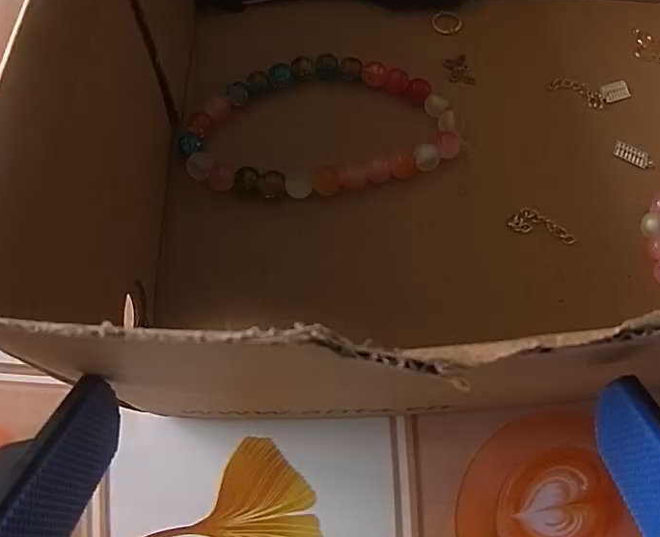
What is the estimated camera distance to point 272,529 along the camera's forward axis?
0.168 meters

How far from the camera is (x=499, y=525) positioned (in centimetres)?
16.7

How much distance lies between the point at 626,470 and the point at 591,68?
19.2 centimetres

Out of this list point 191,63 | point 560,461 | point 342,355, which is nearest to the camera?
point 342,355

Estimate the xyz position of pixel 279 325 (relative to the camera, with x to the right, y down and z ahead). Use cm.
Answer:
(-1.6, 1.8, 19.1)

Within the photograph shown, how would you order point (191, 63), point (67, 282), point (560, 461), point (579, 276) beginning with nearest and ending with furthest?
point (67, 282) < point (560, 461) < point (579, 276) < point (191, 63)

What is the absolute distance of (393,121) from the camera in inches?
8.54

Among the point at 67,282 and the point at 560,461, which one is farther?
the point at 560,461

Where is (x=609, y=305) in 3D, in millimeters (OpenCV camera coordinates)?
(97, 14, 191)

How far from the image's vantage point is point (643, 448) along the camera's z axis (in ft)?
0.287

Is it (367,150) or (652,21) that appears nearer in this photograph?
(367,150)

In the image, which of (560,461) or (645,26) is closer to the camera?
(560,461)

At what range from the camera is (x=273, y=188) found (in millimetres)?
201

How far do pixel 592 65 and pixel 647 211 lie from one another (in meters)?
0.071

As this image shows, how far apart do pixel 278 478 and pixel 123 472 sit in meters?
0.050

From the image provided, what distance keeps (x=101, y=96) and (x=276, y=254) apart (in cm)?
8.2

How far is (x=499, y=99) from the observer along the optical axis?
22.1 centimetres

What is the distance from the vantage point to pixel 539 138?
0.705ft

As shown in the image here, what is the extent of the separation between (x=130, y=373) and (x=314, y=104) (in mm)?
145

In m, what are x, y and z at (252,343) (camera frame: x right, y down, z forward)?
(-0.010, 0.010, 0.076)

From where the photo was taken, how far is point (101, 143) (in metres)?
0.141

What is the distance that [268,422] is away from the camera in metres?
0.180

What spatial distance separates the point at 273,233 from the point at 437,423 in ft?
0.273
